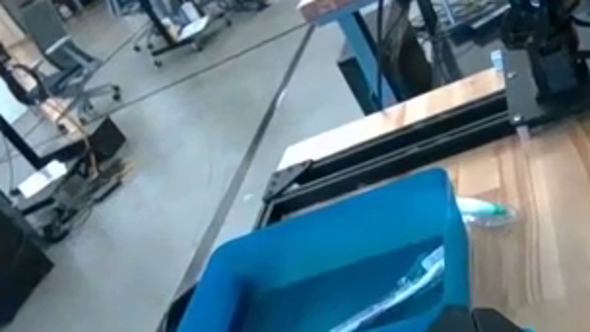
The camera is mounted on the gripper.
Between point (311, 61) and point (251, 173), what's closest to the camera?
Point (251, 173).
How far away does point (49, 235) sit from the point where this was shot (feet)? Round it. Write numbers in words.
Thirteen feet.
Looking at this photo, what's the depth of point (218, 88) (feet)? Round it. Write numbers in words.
Sixteen feet.
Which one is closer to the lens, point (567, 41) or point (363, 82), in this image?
Point (567, 41).
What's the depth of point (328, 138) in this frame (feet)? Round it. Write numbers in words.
Three feet.
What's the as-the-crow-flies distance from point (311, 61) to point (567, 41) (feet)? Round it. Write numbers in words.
Twelve feet.
